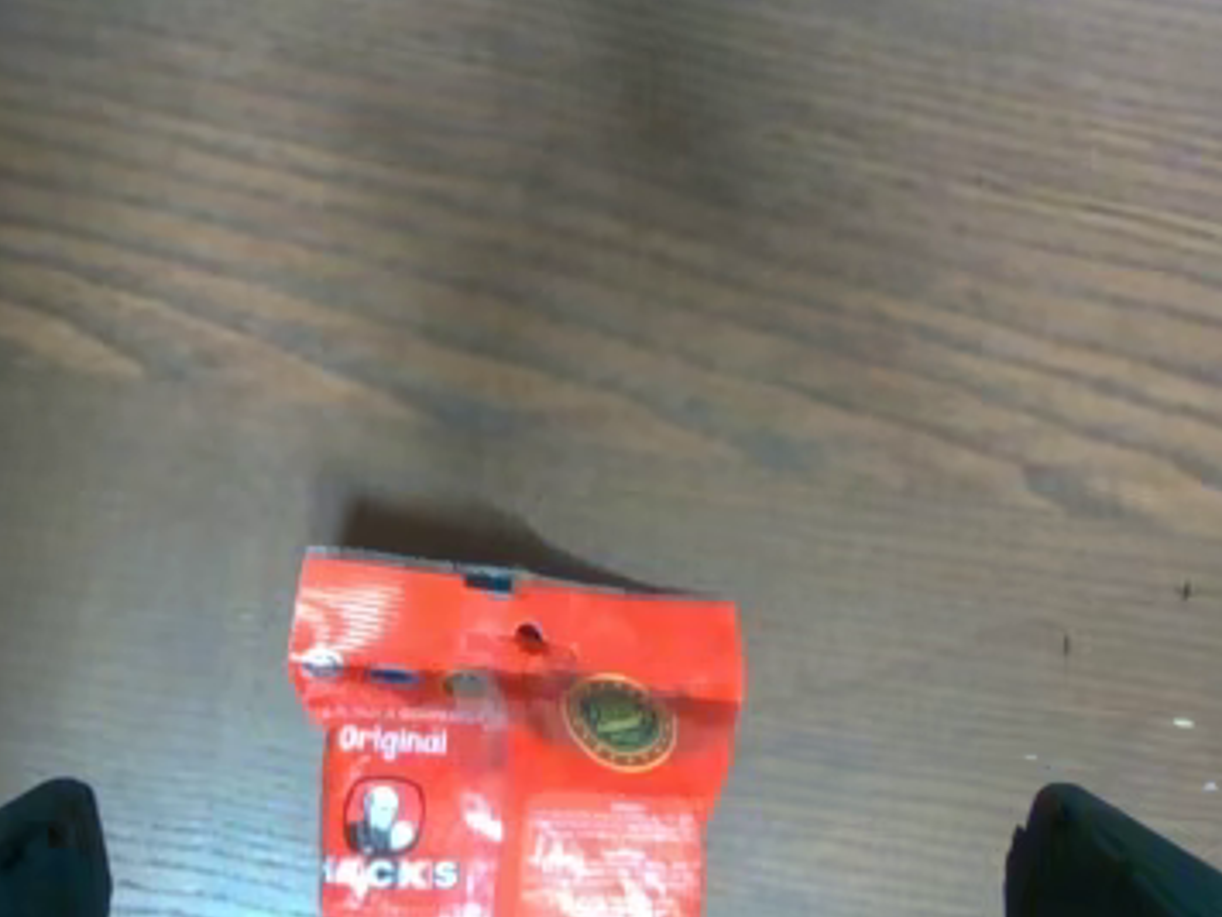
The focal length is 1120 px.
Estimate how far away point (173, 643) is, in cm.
28.4
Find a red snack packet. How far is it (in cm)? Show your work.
Position in the image: (523, 702)
Opposite edges: (322, 806), (701, 851)
Size in the image = √((701 − 322)² + (851 − 806)²) = 382 px
Actual size ≈ 8.6 cm
Distance = focal length × actual size / size in the image = 1120 × 8.6 / 382 = 25.2 cm
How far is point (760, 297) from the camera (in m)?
0.310
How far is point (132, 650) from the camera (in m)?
0.283
